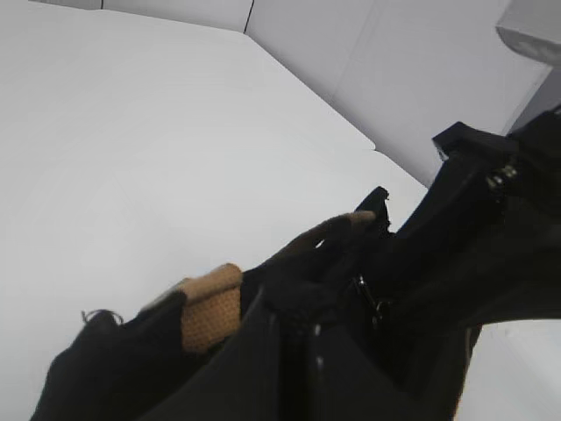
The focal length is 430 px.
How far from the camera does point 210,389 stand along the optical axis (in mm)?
69

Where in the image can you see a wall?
(411,80)

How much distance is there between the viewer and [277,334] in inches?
3.49

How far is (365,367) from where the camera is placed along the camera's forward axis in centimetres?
7.7

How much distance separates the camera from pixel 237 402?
6.5 centimetres

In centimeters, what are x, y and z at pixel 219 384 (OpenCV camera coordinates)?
(-1.0, 3.0, 7.1)

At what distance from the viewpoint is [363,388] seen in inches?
2.75

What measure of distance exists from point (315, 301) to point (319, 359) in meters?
0.024

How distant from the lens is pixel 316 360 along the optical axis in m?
0.079

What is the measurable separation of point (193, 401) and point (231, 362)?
0.013m

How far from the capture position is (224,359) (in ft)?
0.259

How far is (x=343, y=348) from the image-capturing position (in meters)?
0.083

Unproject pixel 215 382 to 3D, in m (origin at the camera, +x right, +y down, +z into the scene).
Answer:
(-0.011, 0.030, 0.071)
